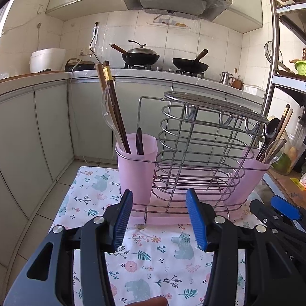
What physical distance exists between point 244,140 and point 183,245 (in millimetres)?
1127

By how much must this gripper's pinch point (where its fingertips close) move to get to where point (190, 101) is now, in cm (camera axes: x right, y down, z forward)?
(3.4, -9.1, 1.3)

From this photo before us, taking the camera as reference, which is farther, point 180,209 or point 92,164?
point 92,164

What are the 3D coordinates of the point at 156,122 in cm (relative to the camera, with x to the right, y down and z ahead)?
(2.5, -21.9, 101.2)

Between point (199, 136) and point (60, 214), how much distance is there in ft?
3.32

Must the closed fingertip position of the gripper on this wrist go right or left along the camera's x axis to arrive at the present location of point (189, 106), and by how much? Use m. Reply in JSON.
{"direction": "right", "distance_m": 0.032}

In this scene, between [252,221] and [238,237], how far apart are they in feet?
1.03

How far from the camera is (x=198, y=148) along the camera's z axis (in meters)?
1.10

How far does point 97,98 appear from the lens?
92.5cm

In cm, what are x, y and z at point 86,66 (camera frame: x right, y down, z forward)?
(-58.3, -75.3, 100.8)

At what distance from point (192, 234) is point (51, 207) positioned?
2.940ft

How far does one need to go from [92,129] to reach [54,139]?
316 millimetres

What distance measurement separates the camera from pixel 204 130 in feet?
3.37

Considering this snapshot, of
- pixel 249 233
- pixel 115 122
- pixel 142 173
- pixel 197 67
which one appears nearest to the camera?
pixel 249 233

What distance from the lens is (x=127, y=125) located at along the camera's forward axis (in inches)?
40.48

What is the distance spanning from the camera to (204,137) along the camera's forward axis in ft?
3.45

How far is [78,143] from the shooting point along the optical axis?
1.10 meters

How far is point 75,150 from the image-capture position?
1.14 m

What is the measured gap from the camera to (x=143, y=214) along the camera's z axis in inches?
9.81

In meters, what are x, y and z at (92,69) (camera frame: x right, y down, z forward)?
(-0.580, -0.786, 1.116)

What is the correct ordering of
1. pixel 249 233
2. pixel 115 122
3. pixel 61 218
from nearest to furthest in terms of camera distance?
pixel 249 233 < pixel 115 122 < pixel 61 218

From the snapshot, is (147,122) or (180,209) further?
(147,122)

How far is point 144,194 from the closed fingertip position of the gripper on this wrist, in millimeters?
109

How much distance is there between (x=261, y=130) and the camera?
0.16 m

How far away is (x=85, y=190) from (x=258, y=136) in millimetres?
360

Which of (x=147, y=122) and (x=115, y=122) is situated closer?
(x=115, y=122)

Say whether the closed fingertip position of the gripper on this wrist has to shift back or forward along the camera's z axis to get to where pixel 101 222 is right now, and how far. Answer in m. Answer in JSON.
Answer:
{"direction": "back", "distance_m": 0.056}
